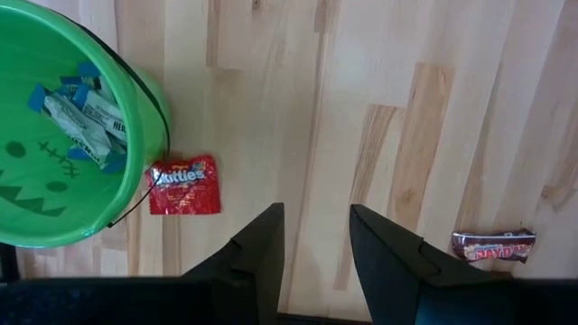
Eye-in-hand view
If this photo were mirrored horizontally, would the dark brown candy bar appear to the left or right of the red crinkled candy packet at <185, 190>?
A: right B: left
B: left
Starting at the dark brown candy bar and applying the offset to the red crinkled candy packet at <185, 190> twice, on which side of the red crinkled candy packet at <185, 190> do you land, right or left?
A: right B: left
B: left
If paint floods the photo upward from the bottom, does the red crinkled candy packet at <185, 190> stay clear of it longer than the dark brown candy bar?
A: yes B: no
A: yes
